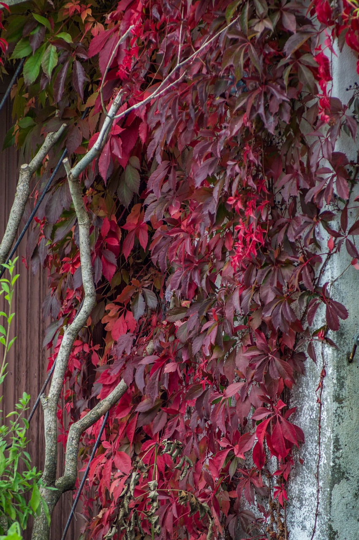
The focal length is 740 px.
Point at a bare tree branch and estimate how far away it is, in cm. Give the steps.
Location: (77, 432)
Edges: (56, 486), (121, 381)
Apparent size = sqrt((121 - 56)^2 + (486 - 381)^2) = 123 px
Physical size: about 27.3 cm
Distance from the camera = focal length * physical size / apparent size = 740 * 27.3 / 123 = 164.2 cm
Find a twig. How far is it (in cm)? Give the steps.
Location: (168, 76)
Edges: (91, 149), (238, 19)
Apparent size = sqrt((238 - 91)^2 + (149 - 19)^2) = 196 px
Physical size: about 41.4 cm
Distance from the camera = focal length * physical size / apparent size = 740 * 41.4 / 196 = 156.3 cm
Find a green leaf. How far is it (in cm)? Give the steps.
Location: (33, 66)
Edges: (26, 84), (44, 43)
Apparent size = sqrt((44 - 26)^2 + (84 - 43)^2) = 45 px
Physical size: about 11.2 cm
Distance from the camera = focal length * physical size / apparent size = 740 * 11.2 / 45 = 184.2 cm
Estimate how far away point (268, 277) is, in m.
1.580
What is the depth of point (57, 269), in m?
2.198
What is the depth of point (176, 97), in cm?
162.8
